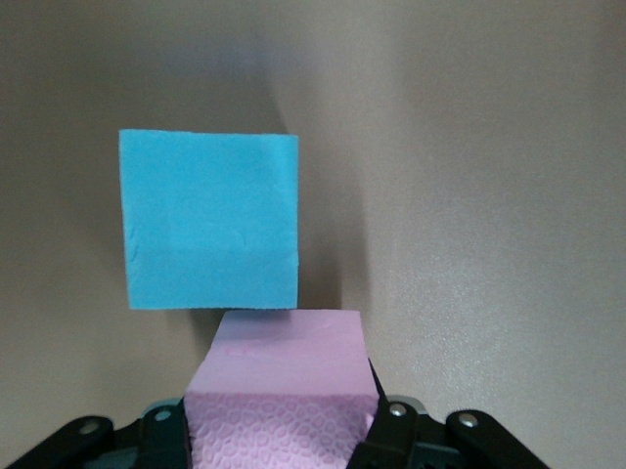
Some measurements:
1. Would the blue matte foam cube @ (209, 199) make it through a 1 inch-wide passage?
no
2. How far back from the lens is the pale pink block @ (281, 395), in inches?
4.4 inches
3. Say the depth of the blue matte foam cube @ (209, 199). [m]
0.124 meters
